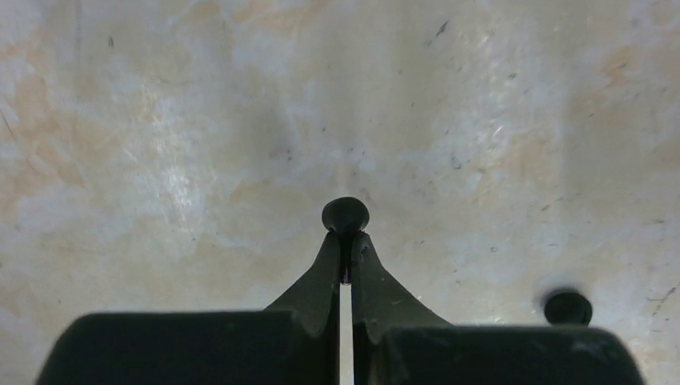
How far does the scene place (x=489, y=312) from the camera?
19.2cm

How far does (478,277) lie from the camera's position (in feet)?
0.607

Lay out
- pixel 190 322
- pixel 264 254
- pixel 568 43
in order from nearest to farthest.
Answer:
pixel 190 322 < pixel 568 43 < pixel 264 254

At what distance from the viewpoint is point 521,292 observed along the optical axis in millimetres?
188

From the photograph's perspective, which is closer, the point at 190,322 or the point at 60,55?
the point at 190,322

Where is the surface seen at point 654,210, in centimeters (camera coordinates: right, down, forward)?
(14.2, 0.8, 17.4)

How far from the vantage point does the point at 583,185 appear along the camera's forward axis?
0.169 meters

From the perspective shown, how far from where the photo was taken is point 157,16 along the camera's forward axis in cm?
14.4

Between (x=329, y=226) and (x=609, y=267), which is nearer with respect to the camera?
(x=329, y=226)

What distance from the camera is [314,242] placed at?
6.99 inches

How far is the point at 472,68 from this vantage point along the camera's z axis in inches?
5.96

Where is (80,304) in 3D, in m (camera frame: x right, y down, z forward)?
(-0.122, 0.053, 0.188)

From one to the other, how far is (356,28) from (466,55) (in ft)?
0.141

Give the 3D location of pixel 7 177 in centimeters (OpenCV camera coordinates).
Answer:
(-13.7, -0.6, 16.6)

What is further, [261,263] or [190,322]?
[261,263]

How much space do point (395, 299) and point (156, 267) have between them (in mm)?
135

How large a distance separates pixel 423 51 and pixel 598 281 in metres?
0.139

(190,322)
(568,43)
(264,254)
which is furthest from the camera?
(264,254)

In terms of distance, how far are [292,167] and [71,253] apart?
10.8 cm

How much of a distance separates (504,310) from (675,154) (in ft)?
0.330

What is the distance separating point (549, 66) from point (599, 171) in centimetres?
5.2

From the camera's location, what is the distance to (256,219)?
0.568 ft

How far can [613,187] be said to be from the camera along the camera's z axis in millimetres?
169
